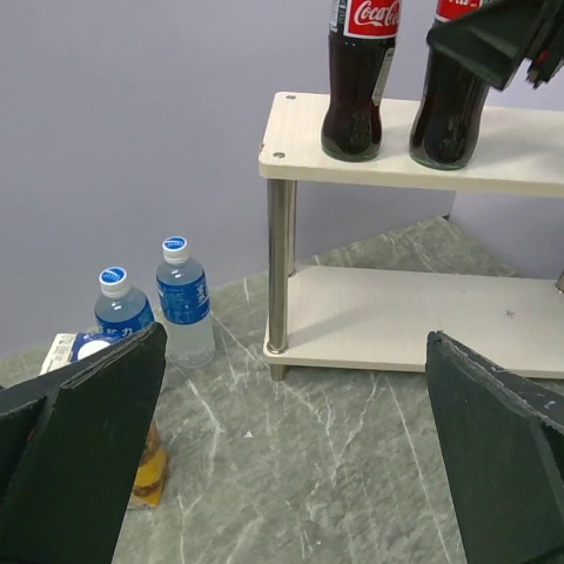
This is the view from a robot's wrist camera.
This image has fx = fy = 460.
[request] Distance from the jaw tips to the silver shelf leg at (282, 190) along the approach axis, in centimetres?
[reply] 29.0 cm
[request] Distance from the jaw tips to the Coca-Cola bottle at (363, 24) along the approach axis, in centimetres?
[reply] 31.4 cm
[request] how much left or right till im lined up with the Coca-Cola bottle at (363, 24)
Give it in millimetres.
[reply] 42 mm to the right
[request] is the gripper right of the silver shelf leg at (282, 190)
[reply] Yes
